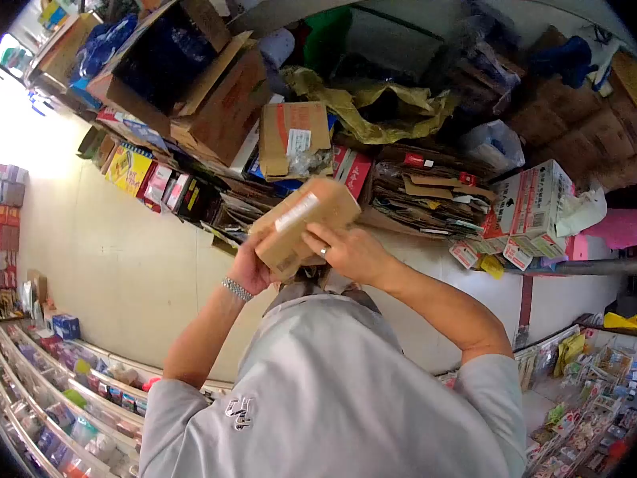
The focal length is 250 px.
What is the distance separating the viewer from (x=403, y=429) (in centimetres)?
17.5

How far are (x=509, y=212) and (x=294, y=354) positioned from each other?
1.112 meters

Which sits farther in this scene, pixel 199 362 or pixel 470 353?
pixel 199 362

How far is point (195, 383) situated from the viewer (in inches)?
13.61

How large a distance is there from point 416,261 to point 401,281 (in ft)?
3.705

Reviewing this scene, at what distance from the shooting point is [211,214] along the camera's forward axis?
1.207m

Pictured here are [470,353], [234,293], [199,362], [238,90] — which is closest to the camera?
[470,353]

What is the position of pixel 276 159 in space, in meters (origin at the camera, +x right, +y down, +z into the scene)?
(-0.131, -0.246, 0.720)

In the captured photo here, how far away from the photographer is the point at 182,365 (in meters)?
0.335

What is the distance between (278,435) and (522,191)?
1.208m

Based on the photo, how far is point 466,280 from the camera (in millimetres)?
1457

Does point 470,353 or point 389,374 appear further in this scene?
point 470,353

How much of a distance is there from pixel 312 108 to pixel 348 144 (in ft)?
1.089

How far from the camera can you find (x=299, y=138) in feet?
2.412

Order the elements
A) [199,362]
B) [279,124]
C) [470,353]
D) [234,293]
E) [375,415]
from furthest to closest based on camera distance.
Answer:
[279,124], [234,293], [199,362], [470,353], [375,415]

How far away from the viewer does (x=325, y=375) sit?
0.875 ft

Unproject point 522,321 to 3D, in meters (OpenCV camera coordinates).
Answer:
(1.656, 0.671, 1.385)

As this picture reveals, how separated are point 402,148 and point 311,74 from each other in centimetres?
46.1

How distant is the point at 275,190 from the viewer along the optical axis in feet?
2.891

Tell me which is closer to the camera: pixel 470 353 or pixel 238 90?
pixel 470 353

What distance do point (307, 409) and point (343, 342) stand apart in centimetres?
13.9

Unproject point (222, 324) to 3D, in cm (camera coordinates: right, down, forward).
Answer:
(-17.5, 15.6, 40.4)

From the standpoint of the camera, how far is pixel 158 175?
1.102 meters
